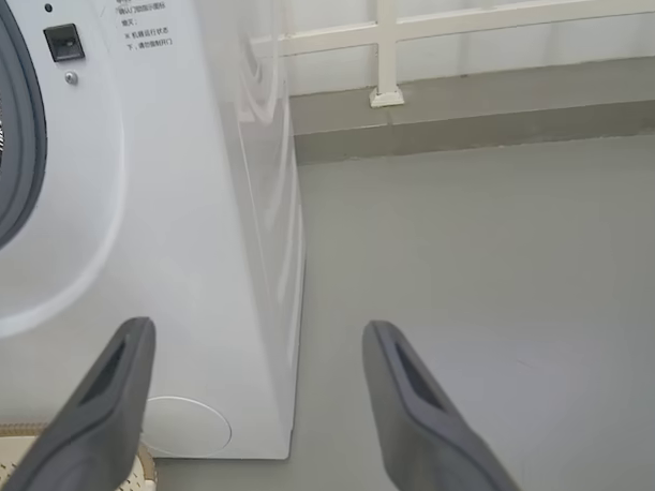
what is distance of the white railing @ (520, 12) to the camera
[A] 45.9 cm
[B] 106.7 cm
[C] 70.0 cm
[B]
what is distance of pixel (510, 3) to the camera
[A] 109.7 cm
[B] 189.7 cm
[A]
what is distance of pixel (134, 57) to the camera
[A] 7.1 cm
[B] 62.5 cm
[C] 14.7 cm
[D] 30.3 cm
[D]
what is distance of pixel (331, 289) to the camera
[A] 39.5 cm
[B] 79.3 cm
[B]
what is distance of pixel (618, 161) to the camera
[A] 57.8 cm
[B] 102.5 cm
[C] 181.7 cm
[B]
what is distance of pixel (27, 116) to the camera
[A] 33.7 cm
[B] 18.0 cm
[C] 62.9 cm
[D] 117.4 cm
[A]
